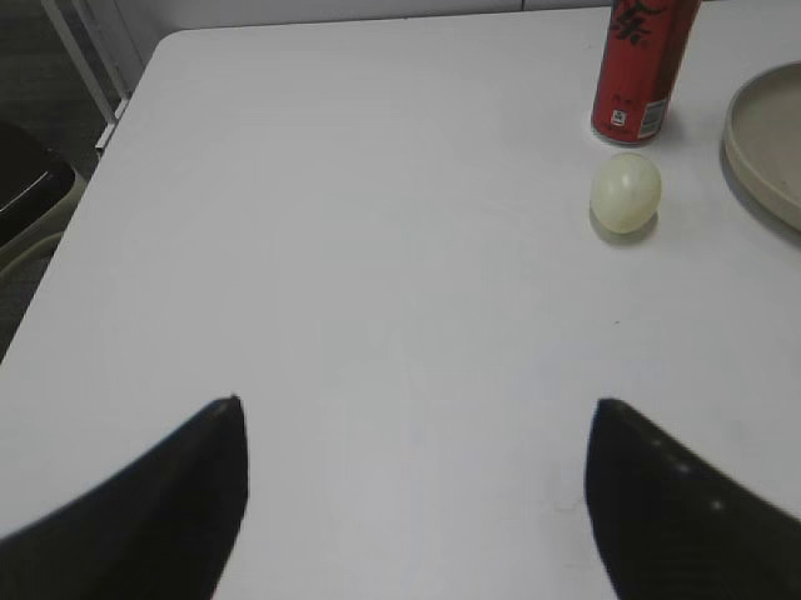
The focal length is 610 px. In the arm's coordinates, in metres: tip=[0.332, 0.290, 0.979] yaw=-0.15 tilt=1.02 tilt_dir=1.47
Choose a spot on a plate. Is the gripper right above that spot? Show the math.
Plate: pixel (757, 143)
Where the gripper would land: below the image
Offset right in the image ≈ 0.238 m
Offset up in the image ≈ 0.309 m
Image right, in the arm's axes = (cos(yaw), sin(yaw)) = (cos(-0.15), sin(-0.15)) = (0.989, -0.149)
Image up, in the arm's axes = (-sin(yaw), cos(yaw)) = (0.149, 0.989)
Move = offset right · image right + offset up · image up = 0.238 · (0.989, -0.149) + 0.309 · (0.149, 0.989) = (0.281, 0.270) m
Goal = tip + move = (0.332, 0.290) + (0.281, 0.270) = (0.613, 0.560) m
Length of the move = √(0.281² + 0.270²) = 0.390 m
Lined up (within 0.02 m)? 0.390 ≥ 0.02, so no
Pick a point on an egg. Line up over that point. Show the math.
Egg: pixel (626, 193)
Where the gripper would land: below the image
Offset right in the image ≈ 0.127 m
Offset up in the image ≈ 0.240 m
Image right, in the arm's axes = (cos(yaw), sin(yaw)) = (cos(-0.15), sin(-0.15)) = (0.989, -0.149)
Image up, in the arm's axes = (-sin(yaw), cos(yaw)) = (0.149, 0.989)
Move = offset right · image right + offset up · image up = 0.127 · (0.989, -0.149) + 0.240 · (0.149, 0.989) = (0.161, 0.218) m
Goal = tip + move = (0.332, 0.290) + (0.161, 0.218) = (0.493, 0.508) m
Length of the move = √(0.161² + 0.218²) = 0.271 m
Lined up already (within 0.02 m)? 0.271 ≥ 0.02, so no
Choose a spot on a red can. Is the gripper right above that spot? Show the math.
Red can: pixel (641, 68)
Where the gripper would land: below the image
Offset right in the image ≈ 0.151 m
Offset up in the image ≈ 0.334 m
Image right, in the arm's axes = (cos(yaw), sin(yaw)) = (cos(-0.15), sin(-0.15)) = (0.989, -0.149)
Image up, in the arm's axes = (-sin(yaw), cos(yaw)) = (0.149, 0.989)
Move = offset right · image right + offset up · image up = 0.151 · (0.989, -0.149) + 0.334 · (0.149, 0.989) = (0.199, 0.308) m
Goal = tip + move = (0.332, 0.290) + (0.199, 0.308) = (0.531, 0.598) m
Length of the move = √(0.199² + 0.308²) = 0.367 m
Lined up (within 0.02 m)? 0.367 ≥ 0.02, so no
